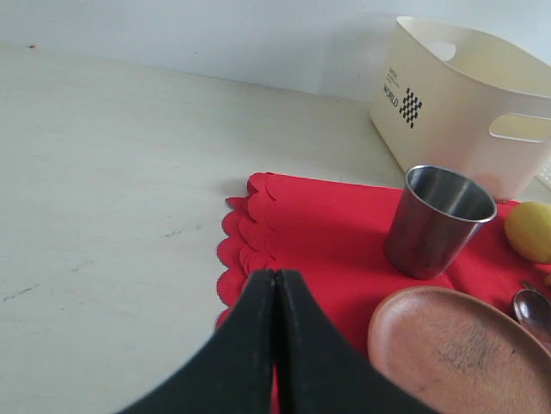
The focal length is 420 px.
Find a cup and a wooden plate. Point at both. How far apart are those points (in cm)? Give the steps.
Cup: at (429, 228), depth ~ 33.7 cm
Wooden plate: at (458, 354), depth ~ 30.6 cm
Difference in the image plane ~ 8.7 cm
Depth difference = 33.7 - 30.6 = 3.1 cm
Total distance = sqrt(difference in the image plane**2 + depth difference**2) = sqrt(8.7**2 + 3.1**2) = 9.2 cm
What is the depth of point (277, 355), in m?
0.10
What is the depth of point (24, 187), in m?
0.37
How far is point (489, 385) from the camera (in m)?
0.29
